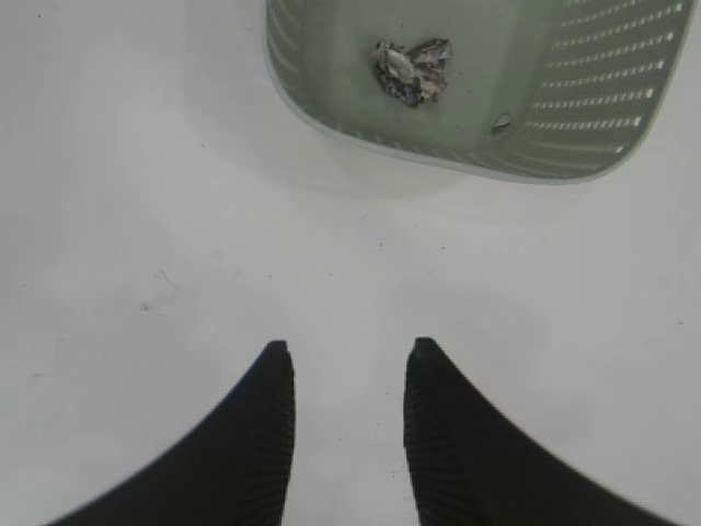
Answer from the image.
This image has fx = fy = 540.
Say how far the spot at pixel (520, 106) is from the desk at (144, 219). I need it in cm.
approx. 20 cm
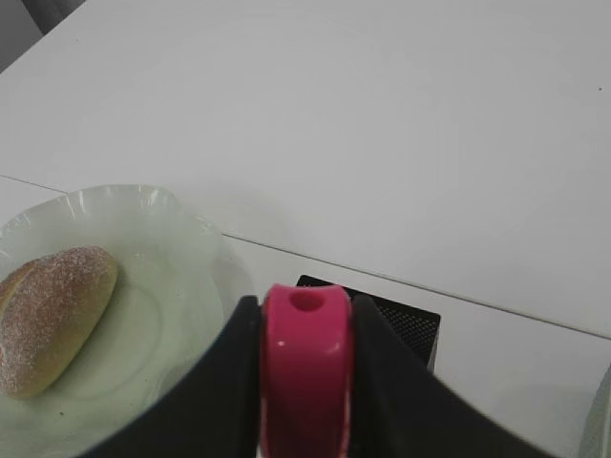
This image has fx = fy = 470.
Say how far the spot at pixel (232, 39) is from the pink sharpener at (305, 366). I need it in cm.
approx. 59 cm
